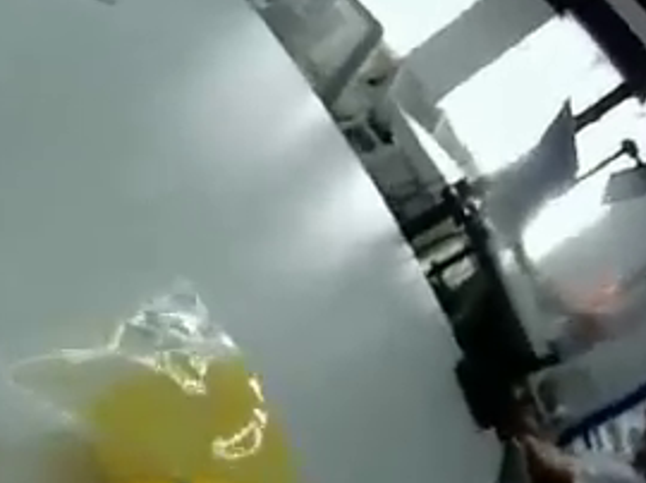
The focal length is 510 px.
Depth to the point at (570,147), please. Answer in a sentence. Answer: The point at (570,147) sits about 0.826 meters away.
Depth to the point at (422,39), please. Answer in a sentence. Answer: The point at (422,39) sits about 4.032 meters away.
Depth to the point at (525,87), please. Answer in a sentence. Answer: The point at (525,87) sits about 3.744 meters away.
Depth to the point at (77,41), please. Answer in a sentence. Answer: The point at (77,41) sits about 0.279 meters away.
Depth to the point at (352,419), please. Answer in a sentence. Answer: The point at (352,419) sits about 0.323 meters away.
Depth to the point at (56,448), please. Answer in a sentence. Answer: The point at (56,448) sits about 0.139 meters away.
